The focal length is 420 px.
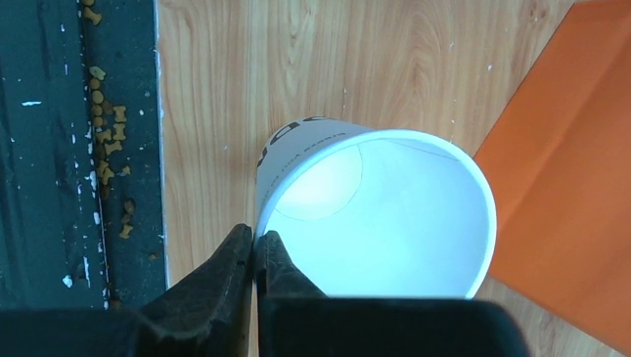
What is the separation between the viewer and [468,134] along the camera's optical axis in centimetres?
33.1

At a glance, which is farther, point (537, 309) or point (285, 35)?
point (537, 309)

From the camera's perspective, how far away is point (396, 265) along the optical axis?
7.15 inches

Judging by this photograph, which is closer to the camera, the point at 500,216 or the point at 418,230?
the point at 418,230

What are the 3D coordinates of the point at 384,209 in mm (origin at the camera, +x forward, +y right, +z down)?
(198, 31, 14)

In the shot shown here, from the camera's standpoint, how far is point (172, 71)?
231 mm

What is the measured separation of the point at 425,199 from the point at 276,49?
0.133 meters

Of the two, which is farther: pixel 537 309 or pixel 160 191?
pixel 537 309

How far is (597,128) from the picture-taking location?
0.903 feet

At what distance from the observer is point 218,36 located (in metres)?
0.237

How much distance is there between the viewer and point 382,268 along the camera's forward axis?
0.185 meters

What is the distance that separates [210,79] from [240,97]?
0.020m

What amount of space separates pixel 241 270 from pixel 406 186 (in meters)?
0.104

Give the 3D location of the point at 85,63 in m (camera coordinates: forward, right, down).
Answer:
(0.217, -0.125, -0.063)

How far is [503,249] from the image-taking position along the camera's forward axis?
281mm

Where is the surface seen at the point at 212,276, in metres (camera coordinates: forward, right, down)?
(0.095, -0.024, 0.023)

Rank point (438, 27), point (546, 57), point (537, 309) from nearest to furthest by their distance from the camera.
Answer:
point (438, 27)
point (546, 57)
point (537, 309)

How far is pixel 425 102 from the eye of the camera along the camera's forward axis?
30.7 centimetres

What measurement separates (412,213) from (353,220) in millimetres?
33

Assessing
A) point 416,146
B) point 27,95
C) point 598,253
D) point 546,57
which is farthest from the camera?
point 546,57

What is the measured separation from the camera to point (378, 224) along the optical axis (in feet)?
0.652

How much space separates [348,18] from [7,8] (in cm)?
18.8
